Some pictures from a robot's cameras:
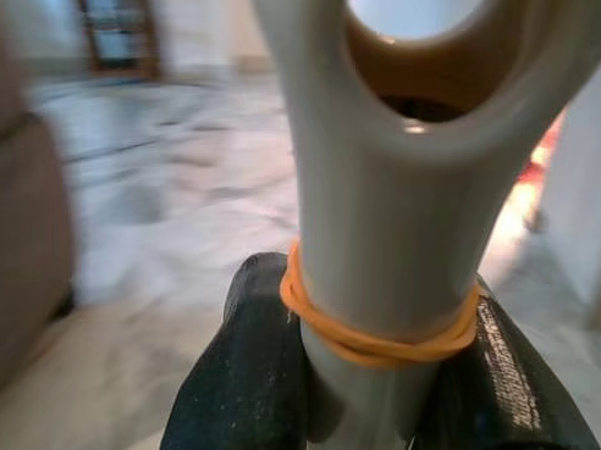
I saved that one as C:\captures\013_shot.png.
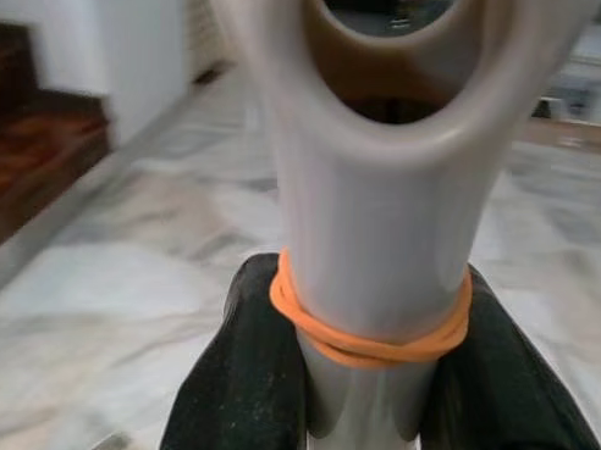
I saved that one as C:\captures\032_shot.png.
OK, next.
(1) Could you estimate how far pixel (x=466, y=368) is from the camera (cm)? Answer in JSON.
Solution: {"value_cm": 6.6}
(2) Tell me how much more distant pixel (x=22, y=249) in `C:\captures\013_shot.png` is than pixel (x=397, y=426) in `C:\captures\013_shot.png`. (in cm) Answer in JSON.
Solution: {"value_cm": 83.3}
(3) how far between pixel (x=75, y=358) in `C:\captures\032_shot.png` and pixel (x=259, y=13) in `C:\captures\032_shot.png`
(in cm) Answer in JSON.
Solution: {"value_cm": 101.7}
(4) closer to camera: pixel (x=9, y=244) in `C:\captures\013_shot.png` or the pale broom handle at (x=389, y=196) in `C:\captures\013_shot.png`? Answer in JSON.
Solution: {"value": "pale broom handle at (x=389, y=196) in `C:\\captures\\013_shot.png`"}
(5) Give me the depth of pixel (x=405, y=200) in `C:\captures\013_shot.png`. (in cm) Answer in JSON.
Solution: {"value_cm": 6.4}
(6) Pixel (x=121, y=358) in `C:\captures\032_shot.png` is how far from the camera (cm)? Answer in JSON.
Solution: {"value_cm": 94.4}
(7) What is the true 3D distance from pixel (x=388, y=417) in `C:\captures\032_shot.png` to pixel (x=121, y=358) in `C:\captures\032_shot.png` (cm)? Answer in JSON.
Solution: {"value_cm": 96.7}
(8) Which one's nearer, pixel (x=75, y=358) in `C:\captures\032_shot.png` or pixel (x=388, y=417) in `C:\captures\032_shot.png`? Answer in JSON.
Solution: {"value": "pixel (x=388, y=417) in `C:\\captures\\032_shot.png`"}
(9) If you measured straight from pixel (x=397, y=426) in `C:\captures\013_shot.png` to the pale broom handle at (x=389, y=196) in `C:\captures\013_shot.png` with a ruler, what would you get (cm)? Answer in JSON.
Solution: {"value_cm": 3.4}
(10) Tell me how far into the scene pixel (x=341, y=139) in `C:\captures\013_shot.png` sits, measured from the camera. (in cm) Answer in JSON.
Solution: {"value_cm": 6.1}
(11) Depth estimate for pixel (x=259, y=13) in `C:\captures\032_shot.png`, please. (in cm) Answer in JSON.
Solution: {"value_cm": 5.3}
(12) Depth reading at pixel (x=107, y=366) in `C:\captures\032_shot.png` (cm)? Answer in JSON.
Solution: {"value_cm": 92.8}
